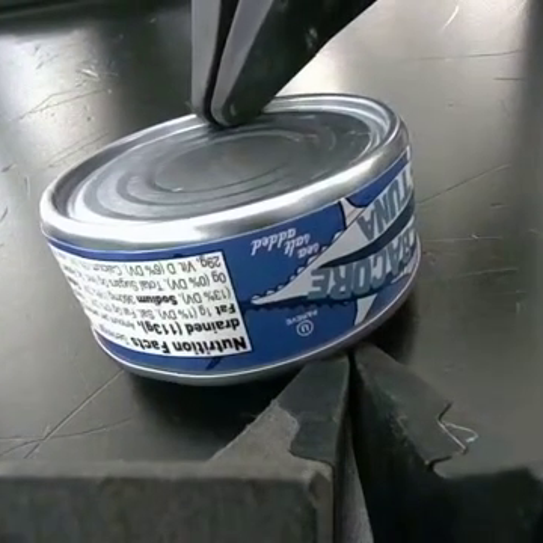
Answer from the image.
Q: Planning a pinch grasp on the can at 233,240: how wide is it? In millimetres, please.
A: Maybe 73 mm.
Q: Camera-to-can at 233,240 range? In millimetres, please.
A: Around 84 mm.
